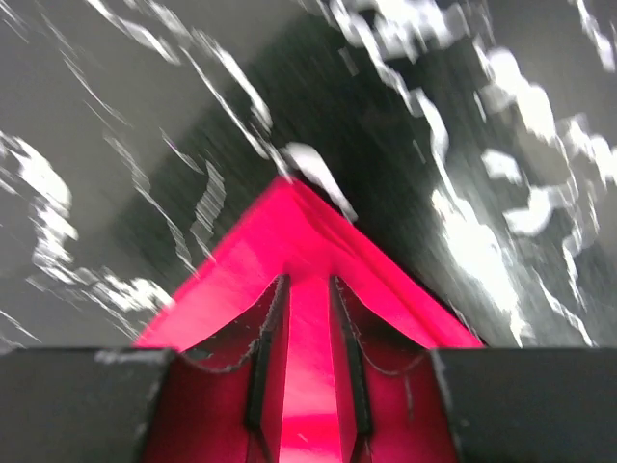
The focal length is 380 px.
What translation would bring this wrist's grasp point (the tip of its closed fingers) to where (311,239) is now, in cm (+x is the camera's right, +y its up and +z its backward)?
(0.2, 1.8, -0.3)

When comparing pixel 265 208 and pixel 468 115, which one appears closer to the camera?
pixel 468 115

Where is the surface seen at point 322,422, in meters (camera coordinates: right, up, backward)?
(0.005, -0.094, -0.189)

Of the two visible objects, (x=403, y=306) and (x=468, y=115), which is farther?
(x=403, y=306)

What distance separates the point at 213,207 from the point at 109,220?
0.170ft

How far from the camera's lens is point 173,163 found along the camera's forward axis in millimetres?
152

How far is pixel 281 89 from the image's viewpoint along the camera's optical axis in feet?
0.437

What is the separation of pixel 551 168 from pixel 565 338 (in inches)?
2.73

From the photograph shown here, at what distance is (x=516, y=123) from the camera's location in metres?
0.123

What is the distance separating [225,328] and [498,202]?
4.05 inches

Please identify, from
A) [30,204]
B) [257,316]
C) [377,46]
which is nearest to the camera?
[257,316]

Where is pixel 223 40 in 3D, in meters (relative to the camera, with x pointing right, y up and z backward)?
(-0.031, 0.068, -0.131)

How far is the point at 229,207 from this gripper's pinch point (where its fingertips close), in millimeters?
45

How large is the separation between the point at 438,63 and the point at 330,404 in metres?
0.155

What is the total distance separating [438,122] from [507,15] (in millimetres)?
36

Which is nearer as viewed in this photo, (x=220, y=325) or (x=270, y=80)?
(x=270, y=80)

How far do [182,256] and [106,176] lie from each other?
0.153ft

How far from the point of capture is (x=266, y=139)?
141 millimetres

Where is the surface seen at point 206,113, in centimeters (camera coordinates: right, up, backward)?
(-4.0, 4.6, -14.2)

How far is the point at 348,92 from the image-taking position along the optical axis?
13.0 cm

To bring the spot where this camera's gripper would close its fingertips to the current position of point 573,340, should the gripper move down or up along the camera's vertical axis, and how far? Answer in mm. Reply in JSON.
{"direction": "down", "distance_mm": 22}

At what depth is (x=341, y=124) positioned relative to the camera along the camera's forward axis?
0.439 ft

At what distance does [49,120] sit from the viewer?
155 millimetres

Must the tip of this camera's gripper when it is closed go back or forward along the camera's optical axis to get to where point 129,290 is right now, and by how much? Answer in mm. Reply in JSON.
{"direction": "forward", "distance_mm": 32}

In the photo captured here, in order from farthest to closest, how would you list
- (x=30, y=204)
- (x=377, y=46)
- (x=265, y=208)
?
(x=30, y=204)
(x=265, y=208)
(x=377, y=46)

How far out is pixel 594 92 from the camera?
0.381 ft

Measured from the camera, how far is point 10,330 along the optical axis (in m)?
0.208
